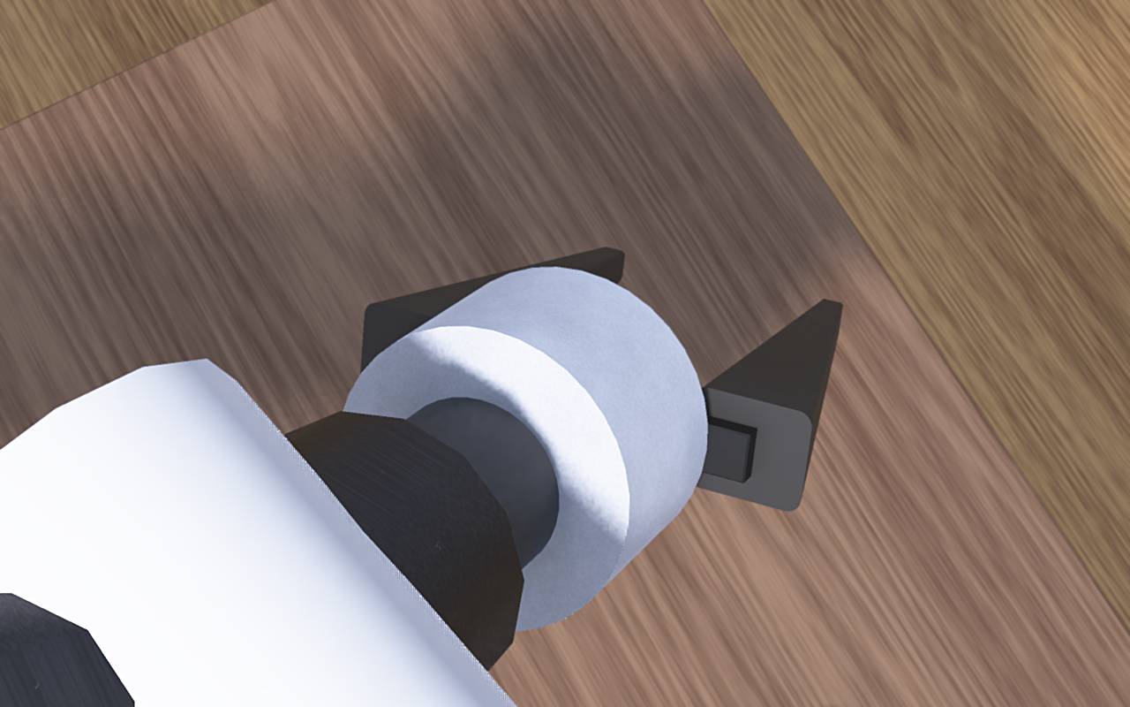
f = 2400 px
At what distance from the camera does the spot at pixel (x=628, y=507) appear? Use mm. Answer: 538
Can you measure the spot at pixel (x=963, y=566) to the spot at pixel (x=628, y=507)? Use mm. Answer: 361
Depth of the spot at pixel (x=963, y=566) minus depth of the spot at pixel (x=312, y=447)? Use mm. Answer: 389
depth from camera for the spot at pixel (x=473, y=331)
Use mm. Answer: 541
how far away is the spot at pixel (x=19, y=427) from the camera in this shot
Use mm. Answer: 889
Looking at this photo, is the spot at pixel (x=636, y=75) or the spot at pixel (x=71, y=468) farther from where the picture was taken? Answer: spot at pixel (x=636, y=75)
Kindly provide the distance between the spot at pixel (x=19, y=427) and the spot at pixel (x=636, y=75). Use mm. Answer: 275
